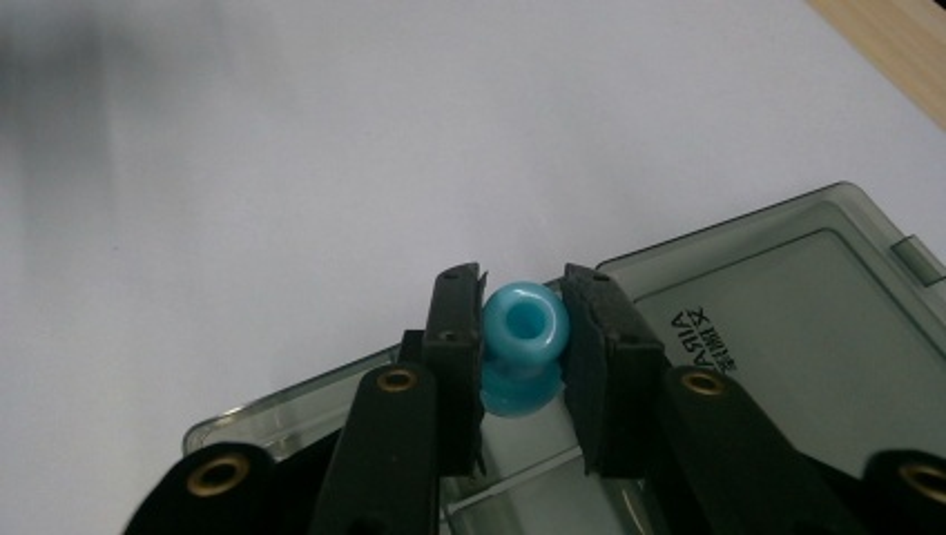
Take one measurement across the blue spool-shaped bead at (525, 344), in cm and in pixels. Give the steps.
Physical size ≈ 2.6 cm
Opposite edges: (523, 414), (527, 285)
Size in the image = sqrt((527 - 523)^2 + (414 - 285)^2) = 129 px
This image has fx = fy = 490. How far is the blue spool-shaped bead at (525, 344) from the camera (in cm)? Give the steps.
Distance from the camera = focal length * physical size / size in the image = 490 * 2.6 / 129 = 9.9 cm
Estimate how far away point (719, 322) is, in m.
0.18
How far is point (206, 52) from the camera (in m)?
0.27
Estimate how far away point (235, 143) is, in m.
0.24
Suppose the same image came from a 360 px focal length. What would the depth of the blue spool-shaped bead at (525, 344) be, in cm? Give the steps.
Distance from the camera = focal length * physical size / size in the image = 360 * 2.6 / 129 = 7.3 cm
